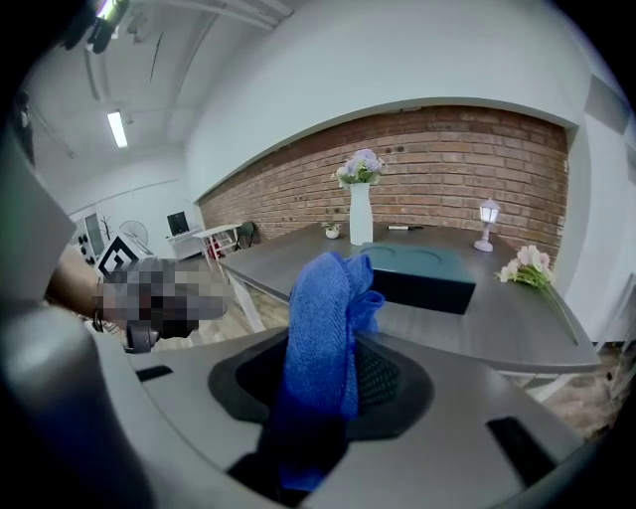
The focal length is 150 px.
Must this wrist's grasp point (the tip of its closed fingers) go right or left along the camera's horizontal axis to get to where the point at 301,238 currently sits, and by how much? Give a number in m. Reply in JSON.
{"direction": "left", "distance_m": 0.101}

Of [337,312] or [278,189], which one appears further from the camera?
[278,189]

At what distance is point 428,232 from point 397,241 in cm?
23.7

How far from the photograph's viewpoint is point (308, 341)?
0.08 meters

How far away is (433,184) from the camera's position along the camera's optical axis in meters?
0.66

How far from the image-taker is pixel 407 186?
2.442ft

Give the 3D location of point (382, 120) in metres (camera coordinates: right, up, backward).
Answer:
(0.352, 0.783, -0.666)

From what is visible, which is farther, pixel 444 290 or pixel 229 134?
pixel 229 134

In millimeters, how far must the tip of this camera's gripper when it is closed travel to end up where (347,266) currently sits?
52

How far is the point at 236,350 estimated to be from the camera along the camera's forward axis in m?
0.06

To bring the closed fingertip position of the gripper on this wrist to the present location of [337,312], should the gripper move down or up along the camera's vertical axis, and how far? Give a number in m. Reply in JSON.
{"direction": "up", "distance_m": 0.019}

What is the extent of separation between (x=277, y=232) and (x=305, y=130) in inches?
39.51

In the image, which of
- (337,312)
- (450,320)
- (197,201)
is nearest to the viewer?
(337,312)

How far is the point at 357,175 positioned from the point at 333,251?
0.916 ft

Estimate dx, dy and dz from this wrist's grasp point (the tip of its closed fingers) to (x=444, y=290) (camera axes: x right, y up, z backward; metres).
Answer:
(0.212, -0.006, -0.100)

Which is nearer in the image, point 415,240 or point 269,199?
point 415,240

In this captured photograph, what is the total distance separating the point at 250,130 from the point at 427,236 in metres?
1.65

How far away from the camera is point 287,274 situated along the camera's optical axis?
0.43 m

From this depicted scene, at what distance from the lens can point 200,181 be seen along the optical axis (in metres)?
2.30

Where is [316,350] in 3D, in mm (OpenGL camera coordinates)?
(-3, -51, -73)

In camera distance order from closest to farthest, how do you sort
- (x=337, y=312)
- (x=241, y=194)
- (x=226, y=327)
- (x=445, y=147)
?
(x=337, y=312)
(x=445, y=147)
(x=226, y=327)
(x=241, y=194)

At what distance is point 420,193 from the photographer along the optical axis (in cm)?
71.8

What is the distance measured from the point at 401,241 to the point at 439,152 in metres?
0.56

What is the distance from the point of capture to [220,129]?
1.37 metres

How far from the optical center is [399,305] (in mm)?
254

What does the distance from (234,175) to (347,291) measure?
2311mm

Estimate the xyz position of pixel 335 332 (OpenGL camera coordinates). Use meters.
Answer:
(0.008, -0.043, -0.078)
